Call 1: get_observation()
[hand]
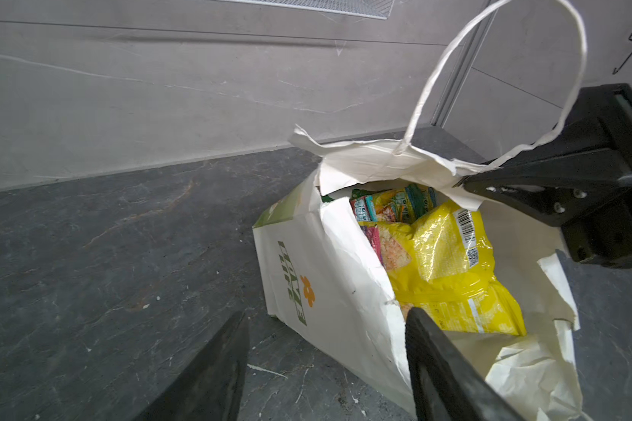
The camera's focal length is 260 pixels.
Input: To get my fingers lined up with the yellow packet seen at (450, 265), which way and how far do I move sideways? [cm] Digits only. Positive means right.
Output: +10.9
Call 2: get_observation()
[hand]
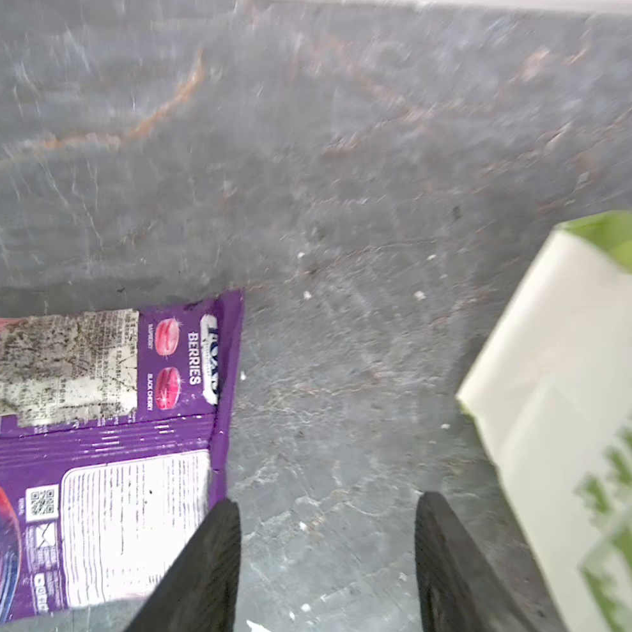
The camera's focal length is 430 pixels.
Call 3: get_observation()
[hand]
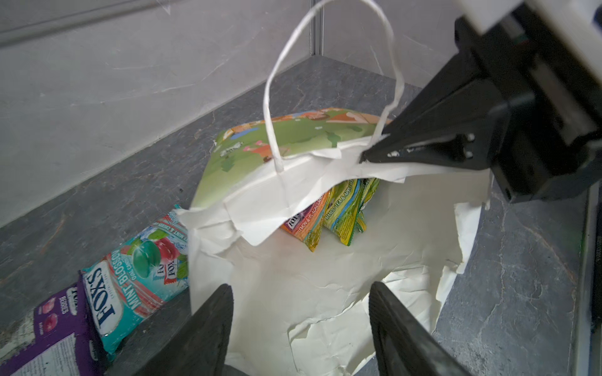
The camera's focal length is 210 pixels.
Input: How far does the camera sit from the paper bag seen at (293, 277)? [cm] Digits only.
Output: 26.8
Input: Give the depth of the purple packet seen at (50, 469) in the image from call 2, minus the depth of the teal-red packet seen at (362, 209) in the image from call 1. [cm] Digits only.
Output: -10.9
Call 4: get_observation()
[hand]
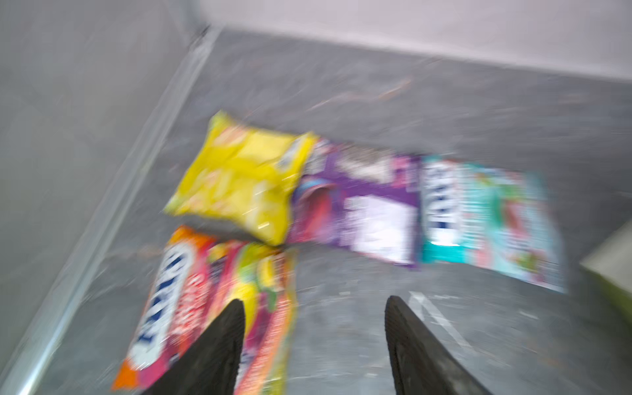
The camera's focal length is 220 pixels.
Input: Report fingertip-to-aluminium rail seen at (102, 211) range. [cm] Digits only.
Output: 38.0
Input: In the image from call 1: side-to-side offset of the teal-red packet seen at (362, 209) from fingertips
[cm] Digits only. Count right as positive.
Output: +4.1
